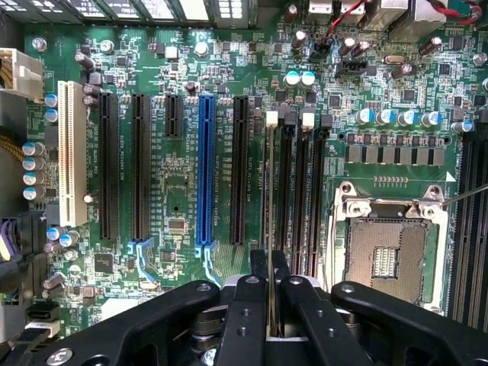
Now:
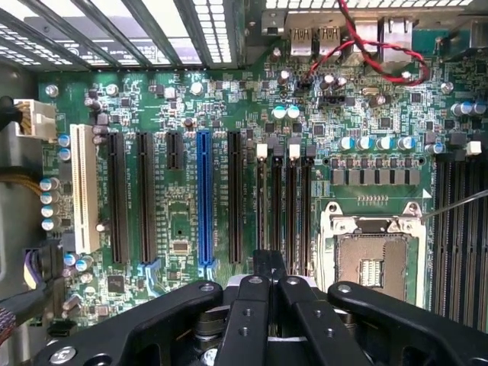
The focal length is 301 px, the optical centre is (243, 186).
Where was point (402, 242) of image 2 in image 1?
[422, 228]
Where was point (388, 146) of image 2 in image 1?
[411, 122]
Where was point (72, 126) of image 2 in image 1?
[59, 82]
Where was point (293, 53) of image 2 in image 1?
[311, 10]
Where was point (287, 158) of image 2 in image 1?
[299, 129]
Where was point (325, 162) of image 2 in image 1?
[340, 136]
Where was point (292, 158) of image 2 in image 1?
[305, 128]
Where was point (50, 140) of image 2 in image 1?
[36, 100]
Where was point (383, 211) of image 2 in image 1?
[402, 194]
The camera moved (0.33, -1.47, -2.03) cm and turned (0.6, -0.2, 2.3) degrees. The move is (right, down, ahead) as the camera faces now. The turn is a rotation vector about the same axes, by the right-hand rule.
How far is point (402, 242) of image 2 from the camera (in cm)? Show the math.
Same point in image 1: (422, 228)
Lens distortion: small
Corrected for the turn = (422, 228) rotated by (-0.6, 0.2, -2.3) degrees = (425, 224)
Parallax in x = 425 - 402 = 23 px
Pixels from centre = 425 - 243 = 182 px
Depth = (focal length * move right - pixels from centre * move ahead) / parallax = (301 * 0.33 - 182 * (-2.03)) / 23 = (99.33 - (-369.46)) / 23 = 468.79 / 23 = 20.4 cm
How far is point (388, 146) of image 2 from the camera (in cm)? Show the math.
Same point in image 1: (411, 122)
Lens distortion: small
Corrected for the turn = (411, 122) rotated by (-0.6, 0.2, -2.3) degrees = (409, 118)
Parallax in y = 118 - 146 = -28 px
Pixels from centre = 118 - 186 = -68 px
Depth = (focal length * move down - pixels from centre * move ahead) / parallax = (301 * (-1.47) - (-68) * (-2.03)) / (-28) = (-442.47 - 138.04) / (-28) = -580.51 / (-28) = 20.7 cm
